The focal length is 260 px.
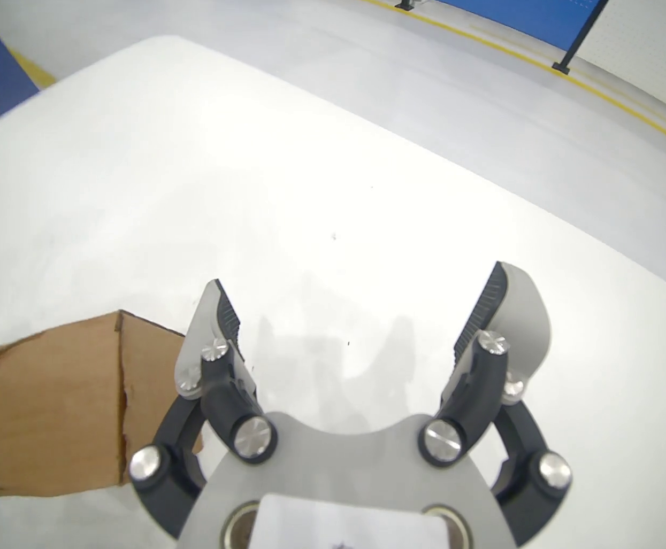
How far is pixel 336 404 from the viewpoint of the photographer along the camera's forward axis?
0.648 ft

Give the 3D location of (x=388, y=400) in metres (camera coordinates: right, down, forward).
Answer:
(0.044, 0.097, 0.201)

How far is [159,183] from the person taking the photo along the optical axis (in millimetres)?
277

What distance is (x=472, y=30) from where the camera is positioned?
1.968 m

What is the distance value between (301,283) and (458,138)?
1.554m

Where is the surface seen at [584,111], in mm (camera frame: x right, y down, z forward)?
(1753, -1130, 1560)

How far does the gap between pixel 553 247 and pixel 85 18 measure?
3.686 meters

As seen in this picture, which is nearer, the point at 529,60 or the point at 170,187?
the point at 170,187

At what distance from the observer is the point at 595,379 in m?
0.213

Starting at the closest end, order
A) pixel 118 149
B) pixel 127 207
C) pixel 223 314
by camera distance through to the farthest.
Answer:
pixel 223 314
pixel 127 207
pixel 118 149

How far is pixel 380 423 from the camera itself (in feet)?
0.635

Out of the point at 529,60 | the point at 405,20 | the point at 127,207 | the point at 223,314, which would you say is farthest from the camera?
the point at 405,20

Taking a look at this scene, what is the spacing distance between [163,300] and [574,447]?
0.363 metres

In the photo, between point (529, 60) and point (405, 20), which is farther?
point (405, 20)

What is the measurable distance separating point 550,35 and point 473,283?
2790 mm

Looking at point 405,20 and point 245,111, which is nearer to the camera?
point 245,111

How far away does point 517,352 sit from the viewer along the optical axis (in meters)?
0.071

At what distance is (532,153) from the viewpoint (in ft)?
4.404

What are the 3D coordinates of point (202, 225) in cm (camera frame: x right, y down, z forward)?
(-13.1, -5.0, 25.8)

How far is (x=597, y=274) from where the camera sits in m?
0.260

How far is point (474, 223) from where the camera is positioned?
0.279 m

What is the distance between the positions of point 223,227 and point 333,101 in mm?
1557

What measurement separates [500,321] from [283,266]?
0.196m
